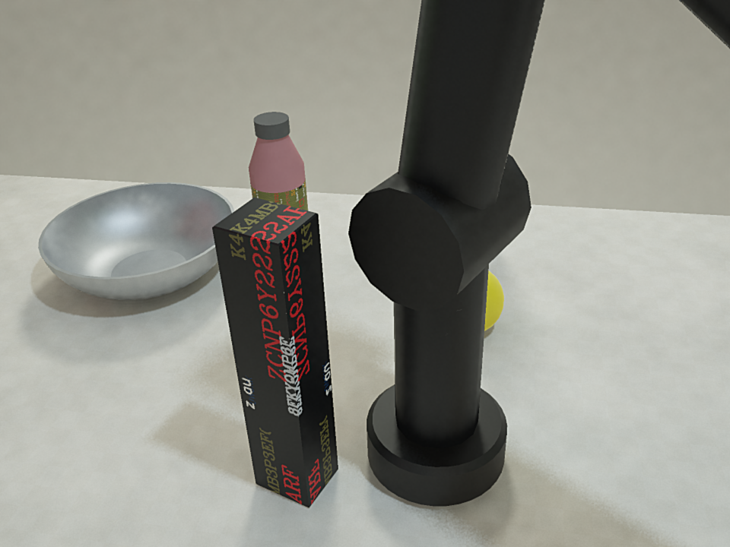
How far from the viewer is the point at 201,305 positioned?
0.659 meters

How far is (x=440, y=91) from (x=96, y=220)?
497mm

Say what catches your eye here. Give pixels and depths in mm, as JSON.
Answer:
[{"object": "box", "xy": [280, 344], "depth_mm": 402}]

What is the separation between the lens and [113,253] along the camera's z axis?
2.384 feet

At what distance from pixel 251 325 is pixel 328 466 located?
0.129m

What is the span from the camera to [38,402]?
56.3 cm

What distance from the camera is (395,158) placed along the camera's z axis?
2310 mm

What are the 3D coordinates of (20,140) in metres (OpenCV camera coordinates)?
(-1.166, -0.452, 2.534)

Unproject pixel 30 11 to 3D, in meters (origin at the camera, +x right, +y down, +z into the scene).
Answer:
(-1.791, -1.401, 3.998)

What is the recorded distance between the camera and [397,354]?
1.459 ft

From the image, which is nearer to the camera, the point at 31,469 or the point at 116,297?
the point at 31,469

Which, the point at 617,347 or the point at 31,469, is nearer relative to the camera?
the point at 31,469

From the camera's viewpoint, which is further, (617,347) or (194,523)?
(617,347)

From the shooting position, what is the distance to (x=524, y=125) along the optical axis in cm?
248.8

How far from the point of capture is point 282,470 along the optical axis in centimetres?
46.5

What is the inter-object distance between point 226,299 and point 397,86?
255.4 centimetres

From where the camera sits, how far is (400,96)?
2.757m

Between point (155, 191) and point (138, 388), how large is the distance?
25.1 cm
